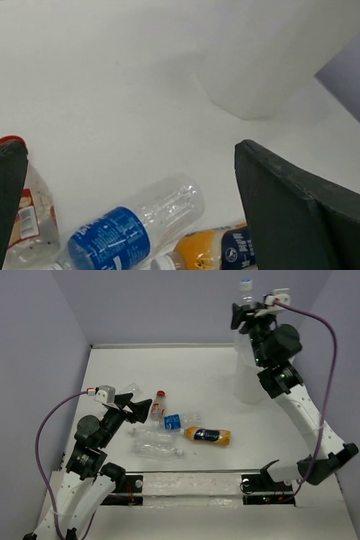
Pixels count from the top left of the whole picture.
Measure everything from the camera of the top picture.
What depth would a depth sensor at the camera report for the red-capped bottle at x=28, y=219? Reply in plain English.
Somewhere near 380 millimetres.
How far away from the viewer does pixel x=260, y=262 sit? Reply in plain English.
I'd estimate 127 millimetres.
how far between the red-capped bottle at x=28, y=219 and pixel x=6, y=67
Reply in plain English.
They're about 271 millimetres apart.
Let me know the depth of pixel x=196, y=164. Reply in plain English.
About 577 millimetres.
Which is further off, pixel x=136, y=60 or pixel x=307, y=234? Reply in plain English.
That would be pixel x=136, y=60.
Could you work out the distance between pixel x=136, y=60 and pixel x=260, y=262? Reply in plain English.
I'd say 579 millimetres.
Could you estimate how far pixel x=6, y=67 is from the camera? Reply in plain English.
It's about 544 millimetres away.
